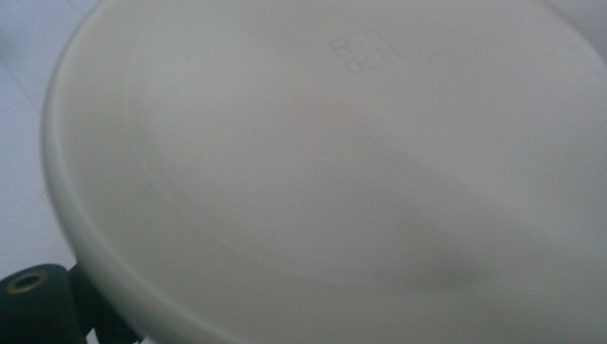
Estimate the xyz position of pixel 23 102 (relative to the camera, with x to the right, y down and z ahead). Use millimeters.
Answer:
(-245, -61, 272)

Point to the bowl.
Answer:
(344,172)

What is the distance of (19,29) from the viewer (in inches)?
13.89

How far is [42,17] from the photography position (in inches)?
14.47

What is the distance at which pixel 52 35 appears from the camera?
1.128 ft

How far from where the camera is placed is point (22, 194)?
0.21m

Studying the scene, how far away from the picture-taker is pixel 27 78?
29.5 cm

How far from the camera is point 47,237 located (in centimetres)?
19.0

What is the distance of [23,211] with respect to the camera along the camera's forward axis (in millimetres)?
202

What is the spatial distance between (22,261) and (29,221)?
2.8cm

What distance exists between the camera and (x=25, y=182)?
216mm

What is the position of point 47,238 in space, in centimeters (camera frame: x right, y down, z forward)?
(-15.6, 4.1, 18.9)
